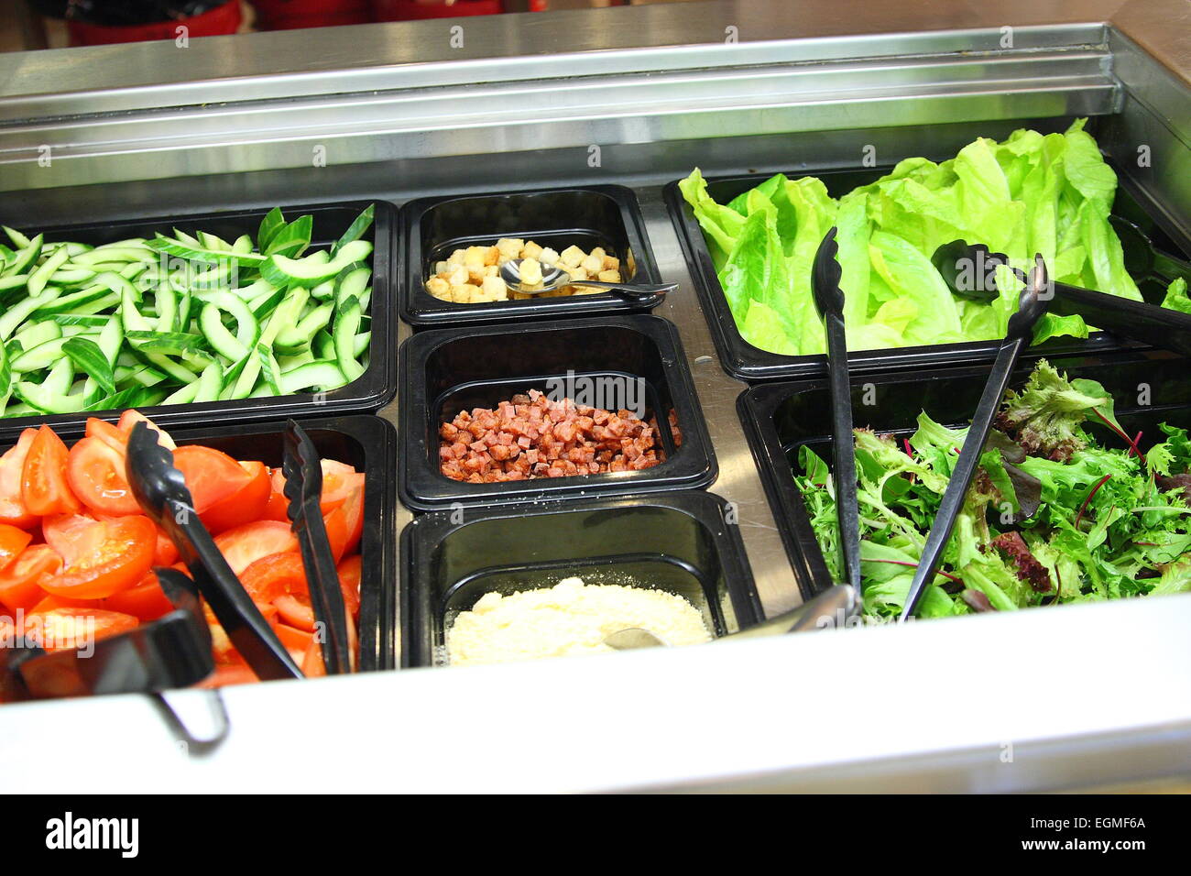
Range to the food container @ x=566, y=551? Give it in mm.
723 millimetres

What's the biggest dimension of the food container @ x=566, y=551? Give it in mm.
169 millimetres

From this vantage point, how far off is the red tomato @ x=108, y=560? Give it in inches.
25.6 inches

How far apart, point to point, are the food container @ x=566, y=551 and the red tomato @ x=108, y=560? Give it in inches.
8.7 inches

